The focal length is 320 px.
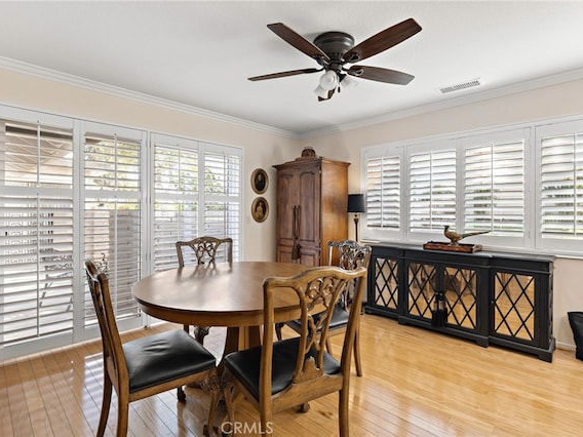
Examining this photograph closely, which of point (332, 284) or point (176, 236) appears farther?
point (176, 236)

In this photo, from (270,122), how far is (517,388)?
156 inches

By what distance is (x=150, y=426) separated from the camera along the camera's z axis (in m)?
1.97

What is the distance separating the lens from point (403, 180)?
158 inches

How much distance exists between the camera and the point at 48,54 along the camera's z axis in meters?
2.65

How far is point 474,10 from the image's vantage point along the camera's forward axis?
1996mm

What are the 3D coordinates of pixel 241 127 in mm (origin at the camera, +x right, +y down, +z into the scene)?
(-684, -1254, 4480)

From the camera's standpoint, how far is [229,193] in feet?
14.2

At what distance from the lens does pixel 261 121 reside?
178 inches

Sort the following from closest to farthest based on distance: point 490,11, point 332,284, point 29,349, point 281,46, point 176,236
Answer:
point 332,284, point 490,11, point 281,46, point 29,349, point 176,236

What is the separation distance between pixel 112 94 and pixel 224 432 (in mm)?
3237

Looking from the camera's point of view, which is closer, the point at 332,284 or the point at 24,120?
the point at 332,284

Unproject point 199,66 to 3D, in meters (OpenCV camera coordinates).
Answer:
(-0.79, -1.32, 2.81)

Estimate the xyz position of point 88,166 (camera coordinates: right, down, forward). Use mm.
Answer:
(-1964, -503, 3187)

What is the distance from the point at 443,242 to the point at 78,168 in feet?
12.6

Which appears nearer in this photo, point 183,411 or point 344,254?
point 183,411

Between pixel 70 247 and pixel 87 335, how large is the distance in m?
0.89

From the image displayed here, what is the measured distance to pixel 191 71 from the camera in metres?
2.91

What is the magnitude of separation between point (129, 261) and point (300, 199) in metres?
2.20

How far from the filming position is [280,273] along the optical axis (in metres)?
2.45

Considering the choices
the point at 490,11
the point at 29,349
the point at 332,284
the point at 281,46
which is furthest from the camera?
the point at 29,349

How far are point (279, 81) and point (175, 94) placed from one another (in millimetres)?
1212

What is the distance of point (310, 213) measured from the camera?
4.31 metres
